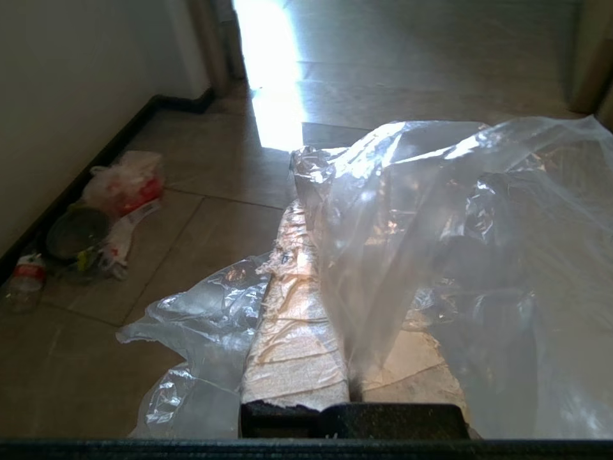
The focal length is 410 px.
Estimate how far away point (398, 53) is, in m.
1.550
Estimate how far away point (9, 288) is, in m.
0.950
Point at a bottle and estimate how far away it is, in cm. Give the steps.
Pixel: (26, 283)
Opposite edges: (19, 312), (34, 249)
Size in the image = sqrt((34 - 19)**2 + (312 - 249)**2) = 65 px
Real size ~ 14.7 cm
Distance from the camera = focal length * real size / size in the image = 410 * 14.7 / 65 = 92.7 cm
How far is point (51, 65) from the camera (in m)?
1.030
